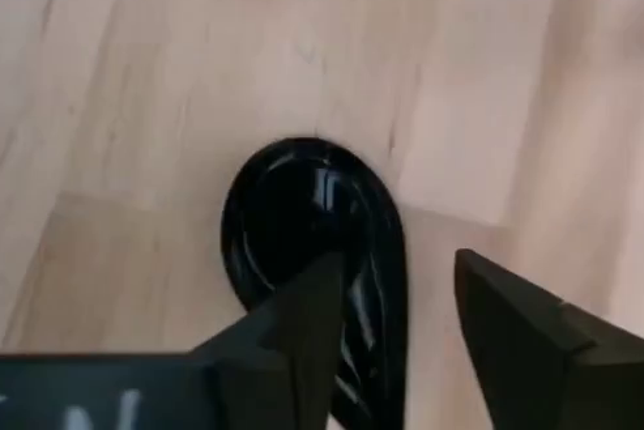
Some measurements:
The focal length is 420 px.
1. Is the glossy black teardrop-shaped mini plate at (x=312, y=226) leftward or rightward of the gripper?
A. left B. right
A
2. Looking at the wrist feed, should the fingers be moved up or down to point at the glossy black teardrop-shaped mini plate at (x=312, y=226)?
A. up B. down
A
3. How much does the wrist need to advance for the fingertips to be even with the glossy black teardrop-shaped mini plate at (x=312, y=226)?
0.6 centimetres
